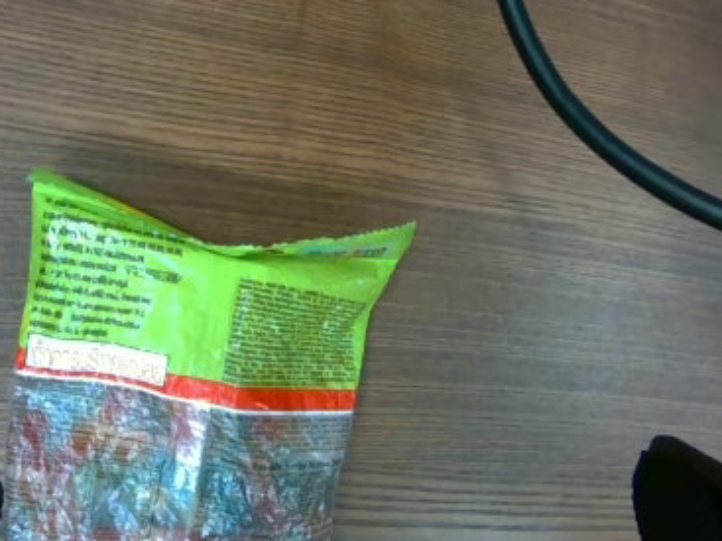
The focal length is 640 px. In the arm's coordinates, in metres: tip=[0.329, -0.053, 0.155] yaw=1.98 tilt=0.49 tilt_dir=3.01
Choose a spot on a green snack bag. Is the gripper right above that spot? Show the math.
Green snack bag: at (189, 357)
Spot straight below the gripper: (214, 327)
Offset right in the picture ≈ -0.009 m
Offset up in the picture ≈ -0.010 m
Picture right, in the arm's axes = (cos(yaw), sin(yaw)) = (cos(1.98), sin(1.98)) = (-0.398, 0.917)
Picture up, in the arm's axes = (-sin(yaw), cos(yaw)) = (-0.917, -0.398)
Move = offset right × picture right + offset up × picture up = -0.009 × (-0.398, 0.917) + (-0.010) × (-0.917, -0.398) = (0.013, -0.004) m
New position = tip + move = (0.329, -0.053) + (0.013, -0.004) = (0.342, -0.057) m
Distance to move = √(0.013² + (-0.004)²) = 0.014 m
Lined up (within 0.02 m)? 0.014 < 0.02, so yes
